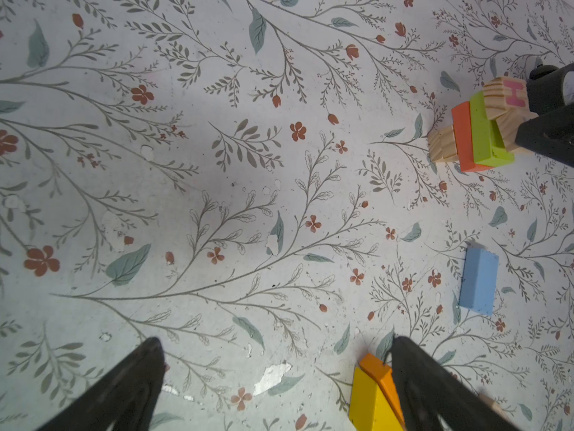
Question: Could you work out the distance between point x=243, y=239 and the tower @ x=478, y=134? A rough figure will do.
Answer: about 9 in

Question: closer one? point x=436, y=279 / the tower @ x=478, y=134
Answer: the tower @ x=478, y=134

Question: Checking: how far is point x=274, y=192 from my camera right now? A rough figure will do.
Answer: about 8 in

